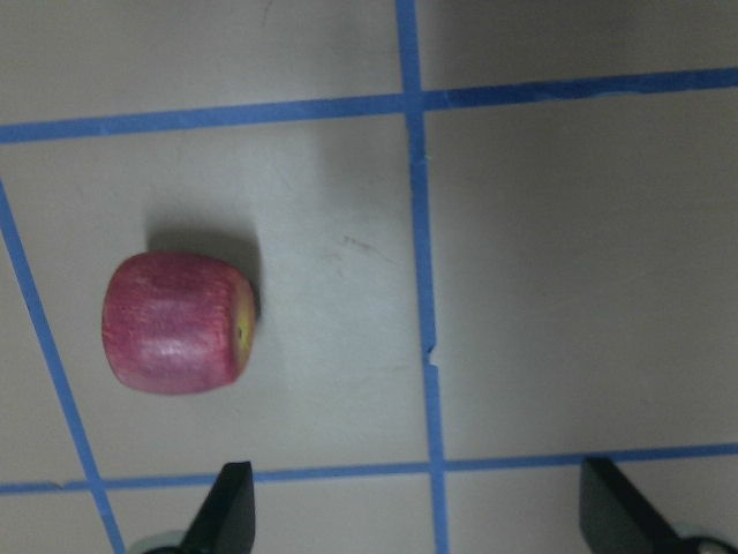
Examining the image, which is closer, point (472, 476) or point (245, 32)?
point (245, 32)

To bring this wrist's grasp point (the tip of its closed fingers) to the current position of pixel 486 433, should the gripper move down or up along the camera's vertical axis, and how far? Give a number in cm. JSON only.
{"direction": "down", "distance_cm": 4.5}

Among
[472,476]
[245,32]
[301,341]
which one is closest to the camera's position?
[245,32]

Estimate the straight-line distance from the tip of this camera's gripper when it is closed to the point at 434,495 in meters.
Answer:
0.24

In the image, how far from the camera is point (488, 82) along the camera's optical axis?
0.28 metres

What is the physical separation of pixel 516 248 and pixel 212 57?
0.19 m

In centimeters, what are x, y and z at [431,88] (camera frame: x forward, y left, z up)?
(27.9, -3.1, 10.0)

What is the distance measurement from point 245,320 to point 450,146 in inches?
5.80

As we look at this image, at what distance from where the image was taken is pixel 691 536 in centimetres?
38.7

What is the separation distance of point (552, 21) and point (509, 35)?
2.2 cm

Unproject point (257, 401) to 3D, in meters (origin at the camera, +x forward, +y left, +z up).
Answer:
(0.350, 0.075, -0.080)

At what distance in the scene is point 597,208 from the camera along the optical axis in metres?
0.30

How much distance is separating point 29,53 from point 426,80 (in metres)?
0.20

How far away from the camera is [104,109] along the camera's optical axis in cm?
28.3

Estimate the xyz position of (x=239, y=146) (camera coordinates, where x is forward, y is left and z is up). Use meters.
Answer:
(0.290, 0.072, 0.072)

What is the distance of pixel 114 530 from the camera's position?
1.286 feet

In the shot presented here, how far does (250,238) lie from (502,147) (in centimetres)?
15.0

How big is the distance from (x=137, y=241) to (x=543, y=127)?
23.6 cm

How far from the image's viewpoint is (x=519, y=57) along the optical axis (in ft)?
0.90

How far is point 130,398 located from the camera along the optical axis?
0.35m

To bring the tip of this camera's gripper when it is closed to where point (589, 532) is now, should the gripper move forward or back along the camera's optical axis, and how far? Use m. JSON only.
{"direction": "back", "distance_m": 0.021}

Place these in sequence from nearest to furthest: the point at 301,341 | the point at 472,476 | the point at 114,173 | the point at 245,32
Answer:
1. the point at 245,32
2. the point at 114,173
3. the point at 301,341
4. the point at 472,476

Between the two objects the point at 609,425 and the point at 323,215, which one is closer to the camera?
the point at 323,215

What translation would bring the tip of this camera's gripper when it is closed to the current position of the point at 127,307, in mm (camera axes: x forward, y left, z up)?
(99, 131, 44)

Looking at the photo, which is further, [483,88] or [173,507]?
[173,507]

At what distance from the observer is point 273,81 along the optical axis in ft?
0.91

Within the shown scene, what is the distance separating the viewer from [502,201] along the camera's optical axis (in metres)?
0.30
